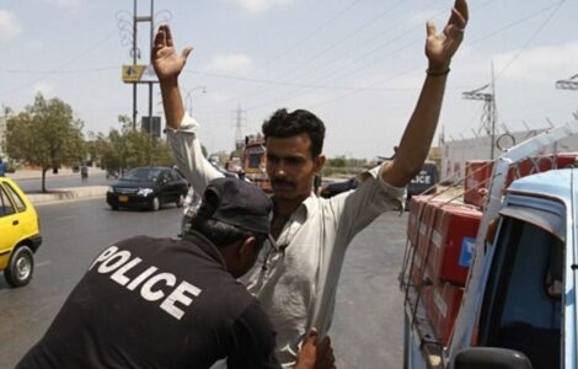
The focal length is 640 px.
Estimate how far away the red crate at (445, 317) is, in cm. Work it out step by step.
Edge pixels: (459, 286), (442, 344)
True span ~ 31.2 cm
Span in the image = sqrt((459 - 442)**2 + (344 - 286)**2) = 60 px
Depth = focal length * true span / span in the image = 640 * 31.2 / 60 = 332.8 cm
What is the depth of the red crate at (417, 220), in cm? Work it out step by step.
Edge pixels: (429, 194), (411, 242)
True span ~ 39.8 cm
Span in the image = sqrt((429 - 411)**2 + (242 - 194)**2) = 51 px
Depth = focal length * true span / span in the image = 640 * 39.8 / 51 = 499.5 cm
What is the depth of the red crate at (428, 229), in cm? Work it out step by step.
Edge pixels: (436, 200), (421, 257)
True span ~ 38.3 cm
Span in the image = sqrt((436 - 421)**2 + (257 - 200)**2) = 59 px
Depth = focal length * true span / span in the image = 640 * 38.3 / 59 = 415.5 cm
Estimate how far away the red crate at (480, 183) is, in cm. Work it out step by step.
Edge pixels: (481, 160), (473, 205)
True span ~ 30.7 cm
Span in the image = sqrt((481 - 473)**2 + (205 - 160)**2) = 46 px
Depth = focal length * true span / span in the image = 640 * 30.7 / 46 = 427.1 cm
